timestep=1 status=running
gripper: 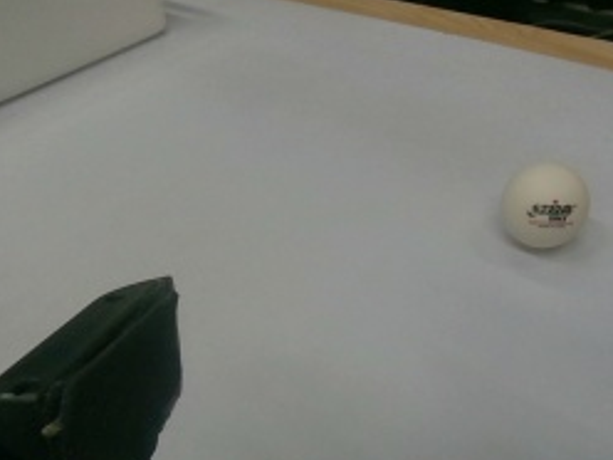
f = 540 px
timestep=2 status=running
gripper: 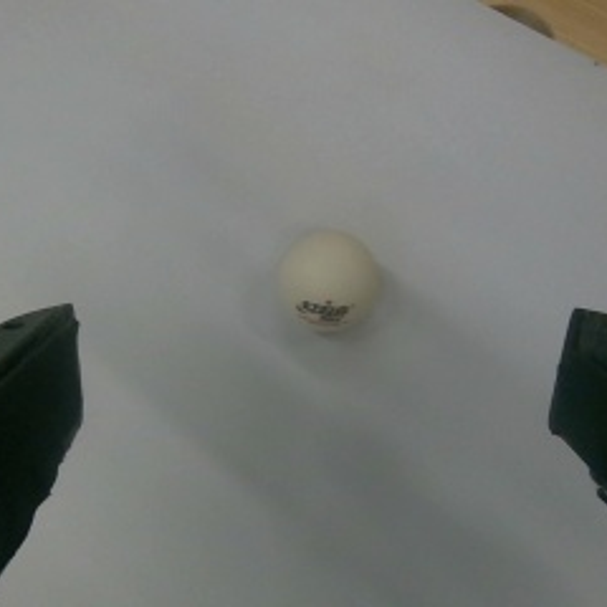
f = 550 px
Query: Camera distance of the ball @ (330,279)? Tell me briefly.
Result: The camera is 20.1 centimetres from the ball @ (330,279).
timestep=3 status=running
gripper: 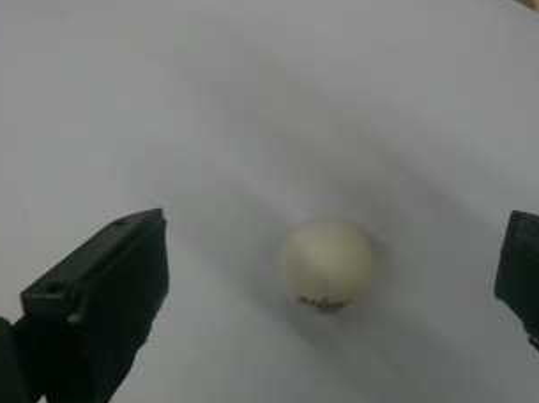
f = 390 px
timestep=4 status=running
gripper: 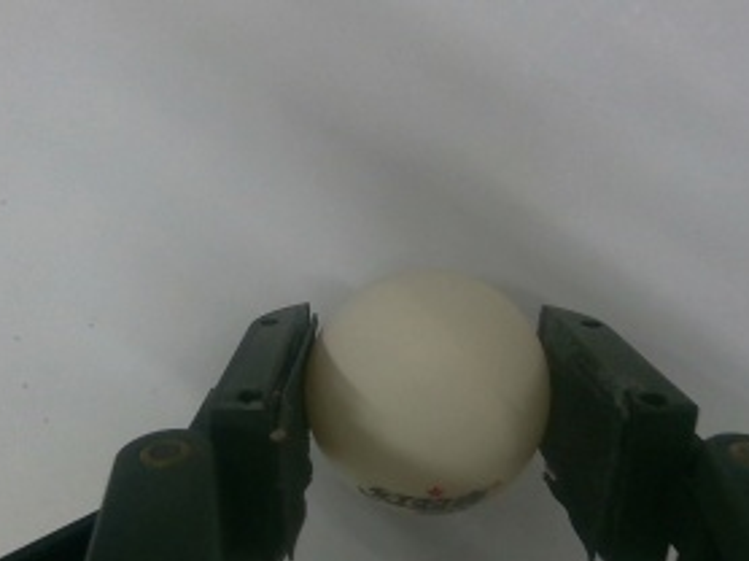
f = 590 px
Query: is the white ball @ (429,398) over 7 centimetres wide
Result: nope
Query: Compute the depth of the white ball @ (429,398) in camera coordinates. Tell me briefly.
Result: Depth: 7.5 centimetres.
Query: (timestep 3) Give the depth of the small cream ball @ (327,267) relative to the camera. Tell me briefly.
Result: Somewhere near 14.5 centimetres.
